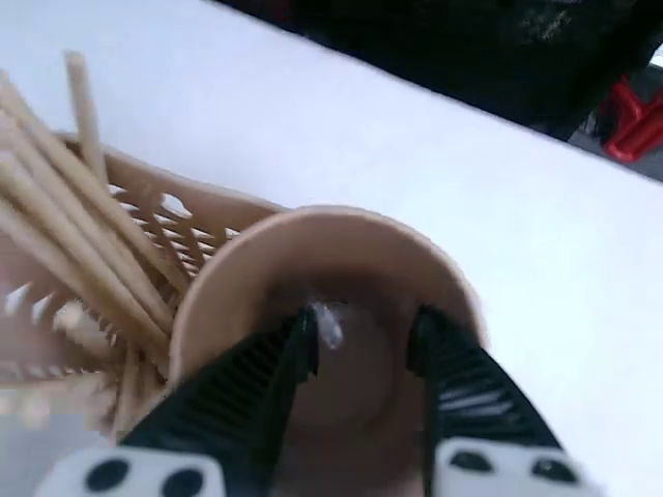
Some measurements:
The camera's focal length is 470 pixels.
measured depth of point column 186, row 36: 0.358 meters
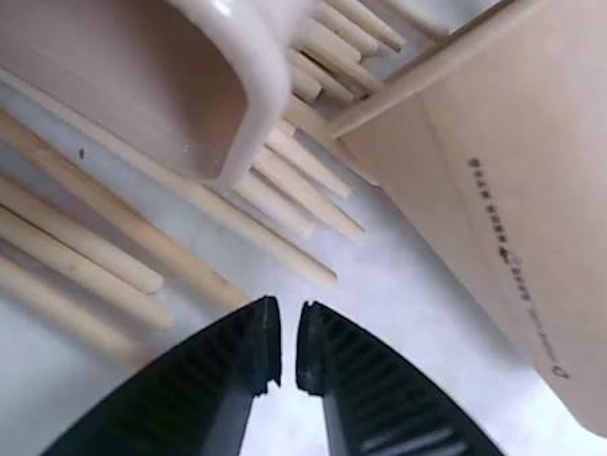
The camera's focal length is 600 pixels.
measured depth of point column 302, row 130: 0.148 meters
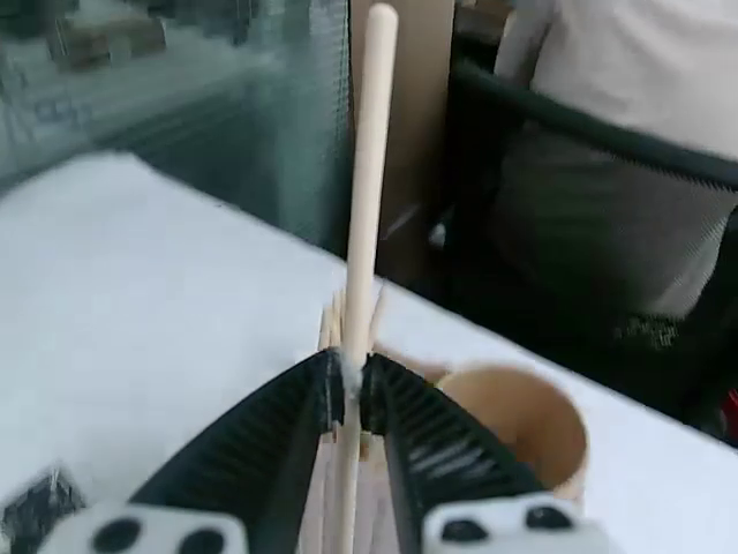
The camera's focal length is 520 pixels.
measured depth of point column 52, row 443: 0.405 meters
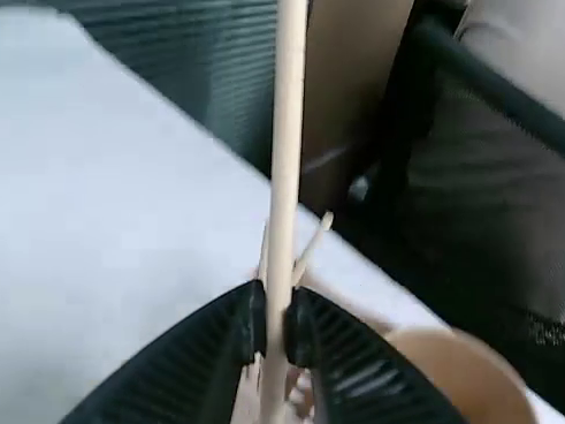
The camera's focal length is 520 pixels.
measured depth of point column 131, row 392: 0.095 meters
